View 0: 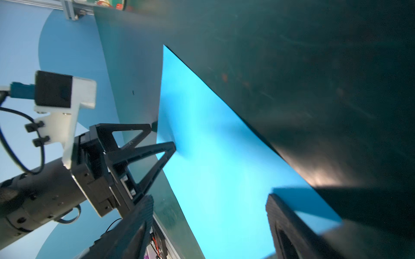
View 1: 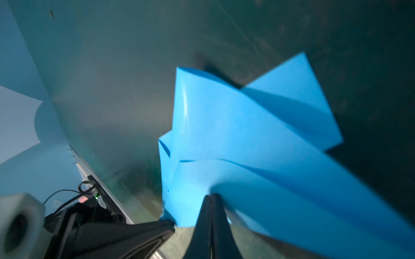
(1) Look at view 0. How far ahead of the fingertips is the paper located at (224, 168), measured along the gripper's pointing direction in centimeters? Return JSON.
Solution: {"value_cm": 3.2}
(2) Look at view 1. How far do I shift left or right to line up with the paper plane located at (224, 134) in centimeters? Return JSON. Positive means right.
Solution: {"right_cm": 0.9}
